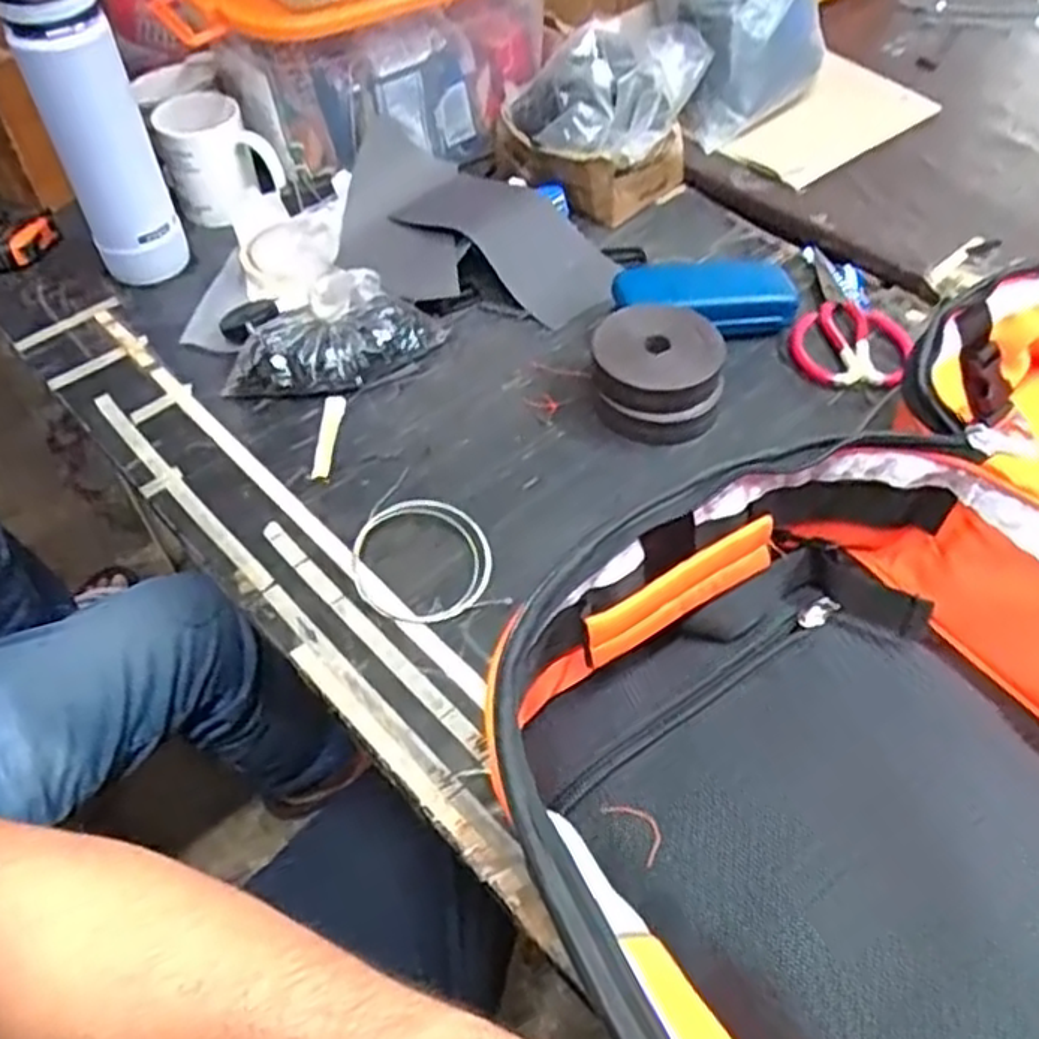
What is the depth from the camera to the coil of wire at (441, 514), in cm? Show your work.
Edge pixels: (373, 507), (510, 604)
Real size across the line of sight ≈ 11.6 cm
Apparent size = √((510 - 373)² + (604 - 507)²) = 168 px
Focal length ≈ 880 px
Depth = focal length · real size / apparent size = 880 · 11.6 / 168 = 60.8 cm
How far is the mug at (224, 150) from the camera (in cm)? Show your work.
Edge pixels: (167, 98), (231, 225)
Real size across the line of sight ≈ 13.2 cm
Apparent size = √((231 - 167)² + (225 - 98)²) = 142 px
Depth = focal length · real size / apparent size = 880 · 13.2 / 142 = 81.8 cm
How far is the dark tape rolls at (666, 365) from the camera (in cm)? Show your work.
Edge pixels: (656, 303), (656, 444)
Real size across the line of sight ≈ 10.8 cm
Apparent size = 444 - 303 = 141 px
Depth = focal length · real size / apparent size = 880 · 10.8 / 141 = 67.4 cm
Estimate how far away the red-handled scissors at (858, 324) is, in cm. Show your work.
Edge pixels: (803, 250), (911, 349)
Real size across the line of sight ≈ 12.5 cm
Apparent size = √((911 - 803)² + (349 - 250)²) = 147 px
Depth = focal length · real size / apparent size = 880 · 12.5 / 147 = 74.8 cm
